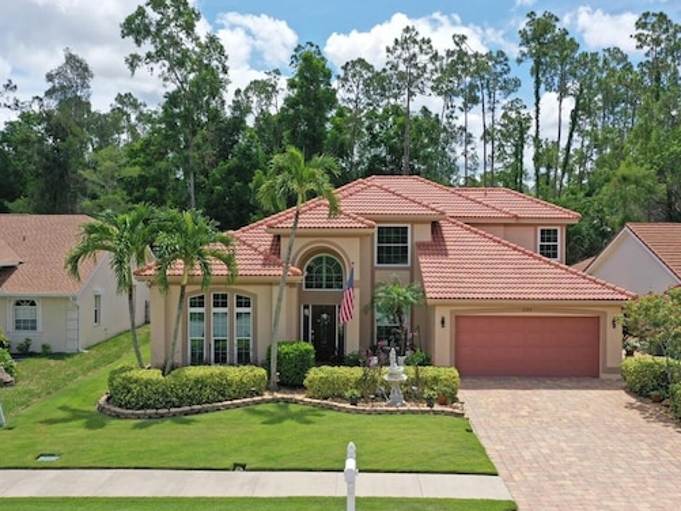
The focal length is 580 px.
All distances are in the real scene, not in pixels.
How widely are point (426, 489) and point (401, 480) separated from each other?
58 centimetres

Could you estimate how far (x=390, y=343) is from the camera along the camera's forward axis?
67.2 feet

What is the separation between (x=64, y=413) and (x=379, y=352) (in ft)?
31.0

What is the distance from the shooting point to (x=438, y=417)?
1468 centimetres

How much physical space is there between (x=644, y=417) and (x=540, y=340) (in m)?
4.77

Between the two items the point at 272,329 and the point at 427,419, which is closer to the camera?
the point at 427,419

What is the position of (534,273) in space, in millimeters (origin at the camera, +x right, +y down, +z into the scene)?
(6744, 635, 19855)

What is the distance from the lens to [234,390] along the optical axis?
16.1 m

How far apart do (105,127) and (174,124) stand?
21.9 metres

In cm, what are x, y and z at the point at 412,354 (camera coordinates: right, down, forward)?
(237, 324, 1893)

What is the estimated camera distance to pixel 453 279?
19.6 metres

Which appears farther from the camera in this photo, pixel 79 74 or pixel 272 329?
pixel 79 74

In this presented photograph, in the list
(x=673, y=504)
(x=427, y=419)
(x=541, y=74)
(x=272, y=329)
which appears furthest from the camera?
(x=541, y=74)

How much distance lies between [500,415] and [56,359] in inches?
657

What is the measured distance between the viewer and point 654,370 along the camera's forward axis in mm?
16631

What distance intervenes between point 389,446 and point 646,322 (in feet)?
28.2

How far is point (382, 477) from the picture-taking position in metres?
11.0

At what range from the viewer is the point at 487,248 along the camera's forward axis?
838 inches

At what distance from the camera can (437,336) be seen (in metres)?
19.0

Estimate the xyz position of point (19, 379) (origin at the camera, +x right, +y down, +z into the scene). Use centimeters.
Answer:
(-1051, 408, 1922)

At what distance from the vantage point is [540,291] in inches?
747

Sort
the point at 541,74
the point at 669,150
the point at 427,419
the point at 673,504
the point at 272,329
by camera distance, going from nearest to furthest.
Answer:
the point at 673,504 < the point at 427,419 < the point at 272,329 < the point at 669,150 < the point at 541,74

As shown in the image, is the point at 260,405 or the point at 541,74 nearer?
the point at 260,405
